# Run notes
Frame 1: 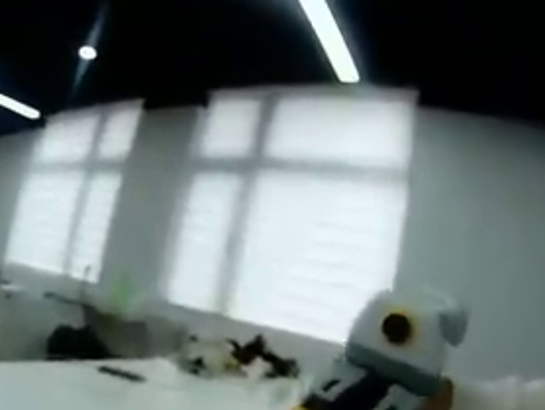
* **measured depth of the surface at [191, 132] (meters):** 3.16
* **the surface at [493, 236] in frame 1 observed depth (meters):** 2.12
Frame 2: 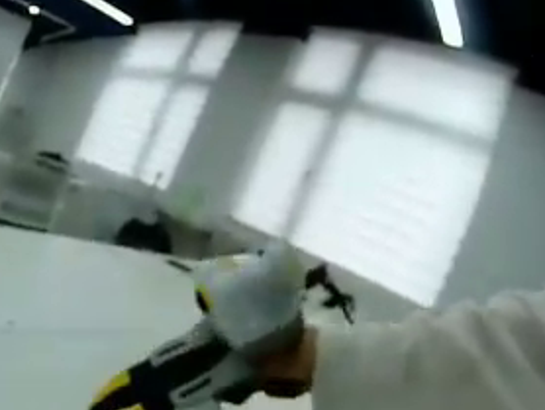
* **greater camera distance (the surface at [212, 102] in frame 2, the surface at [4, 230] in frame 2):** surface at [212, 102] in frame 2
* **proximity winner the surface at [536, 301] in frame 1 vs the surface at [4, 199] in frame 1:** surface at [536, 301] in frame 1
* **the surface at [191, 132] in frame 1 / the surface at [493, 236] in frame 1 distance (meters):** 2.24
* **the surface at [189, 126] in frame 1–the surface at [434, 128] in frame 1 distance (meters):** 1.79
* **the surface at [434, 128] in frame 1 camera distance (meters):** 2.45
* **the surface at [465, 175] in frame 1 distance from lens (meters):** 2.29
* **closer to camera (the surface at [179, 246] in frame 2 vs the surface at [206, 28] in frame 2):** surface at [179, 246] in frame 2
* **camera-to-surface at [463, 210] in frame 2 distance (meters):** 2.28
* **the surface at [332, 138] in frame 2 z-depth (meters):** 2.78
